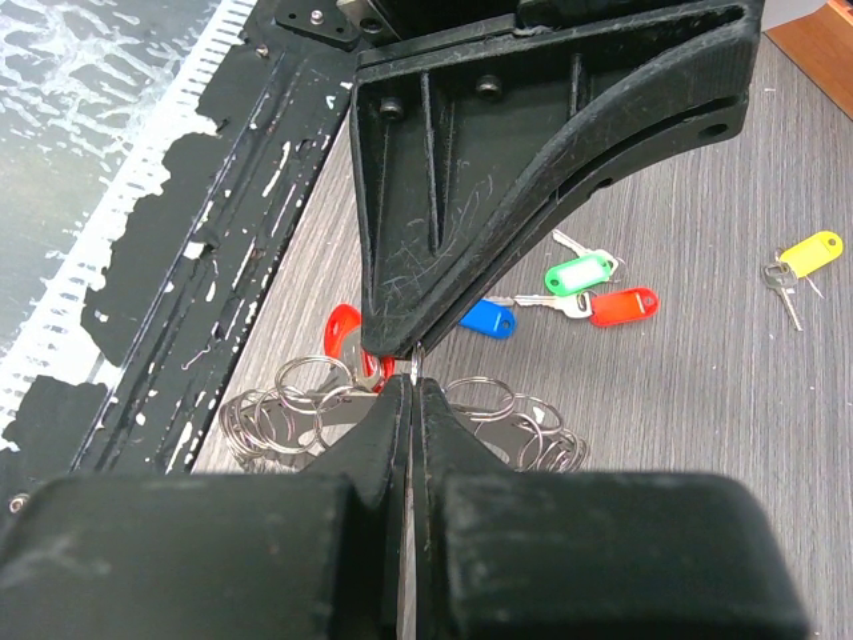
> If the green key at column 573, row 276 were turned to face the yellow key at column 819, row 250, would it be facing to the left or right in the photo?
Right.
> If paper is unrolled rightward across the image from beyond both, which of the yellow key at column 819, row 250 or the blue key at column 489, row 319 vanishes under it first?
The blue key.
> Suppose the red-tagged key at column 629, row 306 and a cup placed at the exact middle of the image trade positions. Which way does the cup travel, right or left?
Right.
